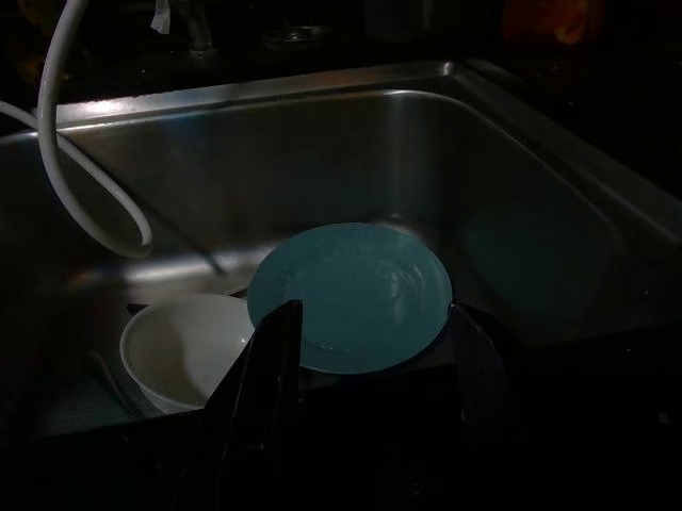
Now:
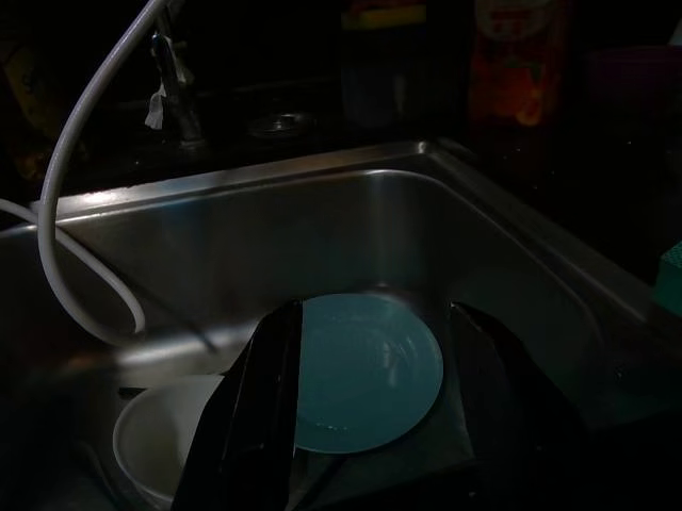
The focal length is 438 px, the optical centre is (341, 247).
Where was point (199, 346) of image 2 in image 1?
[206, 268]
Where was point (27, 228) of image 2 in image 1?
[30, 135]
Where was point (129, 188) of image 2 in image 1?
[135, 98]
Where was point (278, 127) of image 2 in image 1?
[294, 38]
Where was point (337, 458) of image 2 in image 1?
[339, 379]
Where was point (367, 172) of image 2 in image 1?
[387, 93]
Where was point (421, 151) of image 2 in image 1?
[446, 73]
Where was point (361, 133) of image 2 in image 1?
[383, 50]
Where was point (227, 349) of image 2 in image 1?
[234, 273]
